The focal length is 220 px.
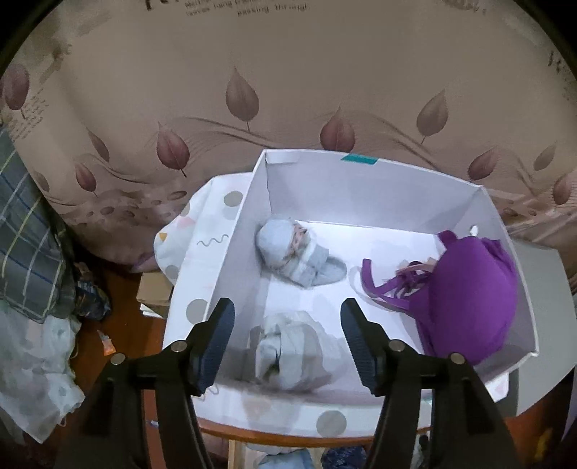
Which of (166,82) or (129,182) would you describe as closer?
(166,82)

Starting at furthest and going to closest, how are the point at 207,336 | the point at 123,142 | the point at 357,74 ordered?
1. the point at 123,142
2. the point at 357,74
3. the point at 207,336

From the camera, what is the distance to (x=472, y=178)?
0.319 metres

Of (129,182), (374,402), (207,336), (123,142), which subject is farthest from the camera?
(129,182)

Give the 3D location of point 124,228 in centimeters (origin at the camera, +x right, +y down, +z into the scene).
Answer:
(-45.9, -4.7, 50.2)

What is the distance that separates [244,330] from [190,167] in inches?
12.92

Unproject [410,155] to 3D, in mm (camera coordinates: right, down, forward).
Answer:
(218, -160, 330)

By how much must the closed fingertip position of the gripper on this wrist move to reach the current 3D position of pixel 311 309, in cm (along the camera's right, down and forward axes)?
(2.8, 3.8, 11.4)

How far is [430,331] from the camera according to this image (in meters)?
0.202

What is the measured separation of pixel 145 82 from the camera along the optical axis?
0.217 meters

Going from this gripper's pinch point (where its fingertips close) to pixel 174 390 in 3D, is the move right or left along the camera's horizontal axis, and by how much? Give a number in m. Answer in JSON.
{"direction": "left", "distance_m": 0.036}

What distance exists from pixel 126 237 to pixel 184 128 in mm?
406

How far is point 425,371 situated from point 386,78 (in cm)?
32.5

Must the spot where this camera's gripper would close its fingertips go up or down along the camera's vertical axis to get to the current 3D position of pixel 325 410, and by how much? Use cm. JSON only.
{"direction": "down", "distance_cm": 13.1}

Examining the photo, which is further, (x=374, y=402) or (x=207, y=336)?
(x=374, y=402)

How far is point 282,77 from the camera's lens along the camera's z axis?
24.1 centimetres

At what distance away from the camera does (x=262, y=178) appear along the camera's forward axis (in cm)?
23.7

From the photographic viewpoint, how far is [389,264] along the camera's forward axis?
10.80 inches

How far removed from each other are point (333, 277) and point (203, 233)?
0.188 meters

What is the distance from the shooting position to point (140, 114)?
0.855ft

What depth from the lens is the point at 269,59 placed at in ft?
0.709

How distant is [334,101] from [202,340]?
32.6cm

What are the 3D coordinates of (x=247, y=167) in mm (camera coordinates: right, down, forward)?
(-76, -145, 395)

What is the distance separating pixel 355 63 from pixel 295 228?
0.769 ft

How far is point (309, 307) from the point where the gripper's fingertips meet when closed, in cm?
12.3

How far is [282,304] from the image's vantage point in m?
0.249

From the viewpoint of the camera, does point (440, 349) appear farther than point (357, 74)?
No
